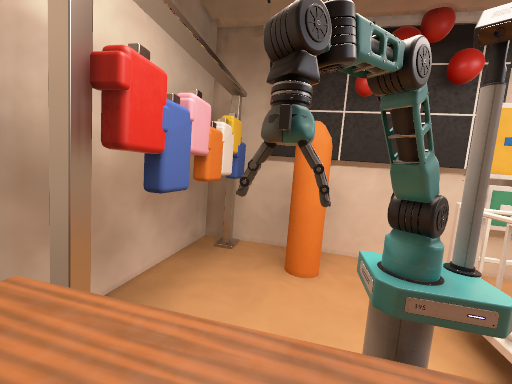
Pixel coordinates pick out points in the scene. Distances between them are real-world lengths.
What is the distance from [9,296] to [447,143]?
156.50 inches

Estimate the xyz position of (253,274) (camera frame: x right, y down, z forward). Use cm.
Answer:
(-2.7, 90.3, 265.6)

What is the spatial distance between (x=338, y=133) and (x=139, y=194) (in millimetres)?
2579

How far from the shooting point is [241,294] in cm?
222.3

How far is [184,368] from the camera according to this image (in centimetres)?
48.1

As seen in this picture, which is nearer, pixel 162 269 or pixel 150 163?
pixel 150 163

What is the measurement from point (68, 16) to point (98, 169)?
109.9 centimetres

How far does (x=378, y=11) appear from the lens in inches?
117.18

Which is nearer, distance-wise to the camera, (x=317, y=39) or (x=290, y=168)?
(x=317, y=39)

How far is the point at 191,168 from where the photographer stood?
10.829 ft

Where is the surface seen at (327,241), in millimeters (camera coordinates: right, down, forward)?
(1047, 725, 3551)

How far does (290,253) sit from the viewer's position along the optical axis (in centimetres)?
272.7

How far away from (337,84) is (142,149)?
2.86 meters

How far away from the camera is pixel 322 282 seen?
2594mm

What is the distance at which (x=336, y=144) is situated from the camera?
332.0 centimetres

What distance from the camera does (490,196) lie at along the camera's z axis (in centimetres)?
296.1

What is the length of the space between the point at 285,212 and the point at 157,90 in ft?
8.68

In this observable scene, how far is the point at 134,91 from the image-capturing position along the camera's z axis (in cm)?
120.1

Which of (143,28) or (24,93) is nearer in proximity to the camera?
(24,93)

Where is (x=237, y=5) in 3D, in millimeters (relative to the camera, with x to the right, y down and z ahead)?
(-234, -2362, 3071)

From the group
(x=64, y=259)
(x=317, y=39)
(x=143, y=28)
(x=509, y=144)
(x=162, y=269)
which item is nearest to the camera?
(x=317, y=39)

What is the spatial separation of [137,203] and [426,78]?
238.0 cm

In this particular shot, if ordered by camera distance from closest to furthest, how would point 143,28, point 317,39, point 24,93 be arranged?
1. point 317,39
2. point 24,93
3. point 143,28
